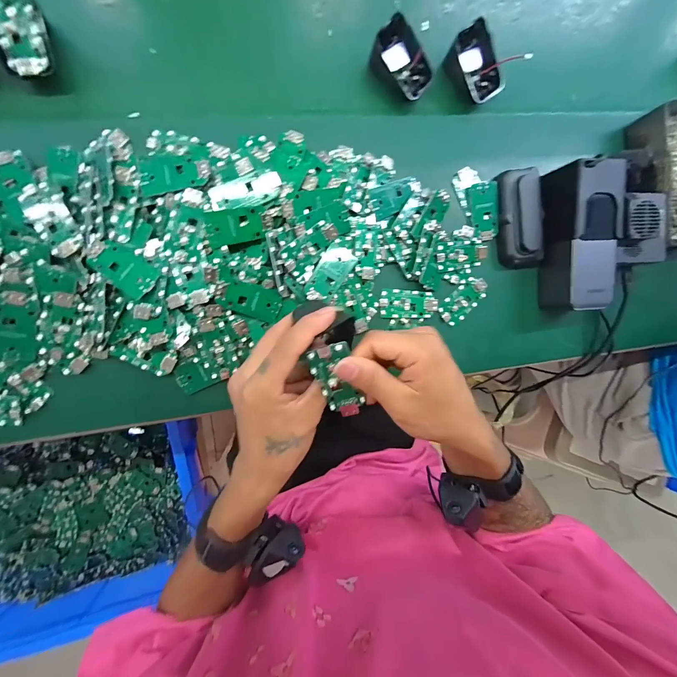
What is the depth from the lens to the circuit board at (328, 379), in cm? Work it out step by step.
Edge pixels: (324, 344), (345, 416)
Actual span parallel to the image plane ≈ 5.8 cm
Apparent span = √((345 - 324)² + (416 - 344)²) = 75 px
Focal length ≈ 320 px
Depth = focal length · actual span / apparent span = 320 · 5.8 / 75 = 24.7 cm
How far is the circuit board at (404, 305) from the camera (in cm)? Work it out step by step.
Edge pixels: (378, 302), (437, 307)
Actual span parallel to the image plane ≈ 6.7 cm
Apparent span = √((437 - 378)² + (307 - 302)²) = 59 px
Depth = focal length · actual span / apparent span = 320 · 6.7 / 59 = 36.3 cm
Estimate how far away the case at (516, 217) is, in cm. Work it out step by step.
Edge pixels: (517, 169), (520, 268)
Actual span parallel to the image plane ≈ 11.3 cm
Apparent span = √((520 - 517)² + (268 - 169)²) = 99 px
Depth = focal length · actual span / apparent span = 320 · 11.3 / 99 = 36.5 cm
